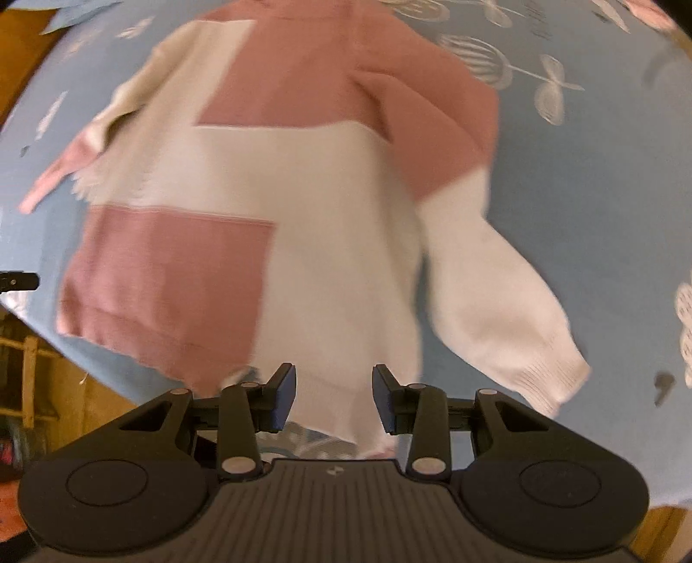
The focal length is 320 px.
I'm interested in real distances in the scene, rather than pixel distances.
<question>distance between the spot at pixel 325,83 and the spot at pixel 532,61? No need to be exact.</question>
<answer>About 0.28 m.</answer>
<question>Of the two, the spot at pixel 589,311 and the spot at pixel 252,88, which is closest to the camera?</question>
<answer>The spot at pixel 589,311.</answer>
<question>Range to the spot at pixel 325,83? No need to be exact.</question>
<answer>About 0.29 m.</answer>
